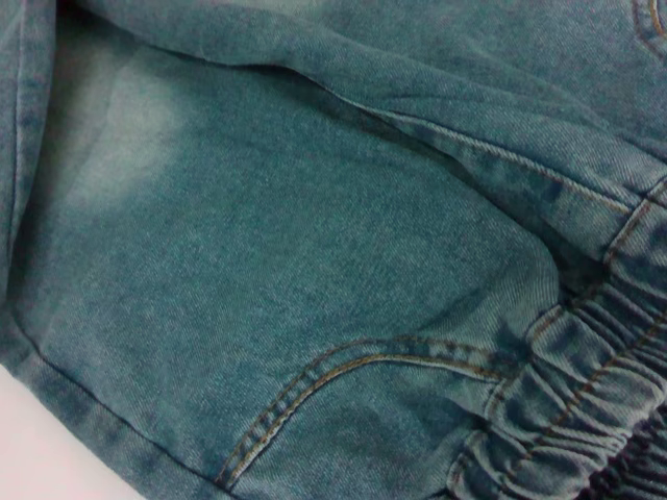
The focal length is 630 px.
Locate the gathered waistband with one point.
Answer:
[584, 386]

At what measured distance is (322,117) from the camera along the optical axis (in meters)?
0.285
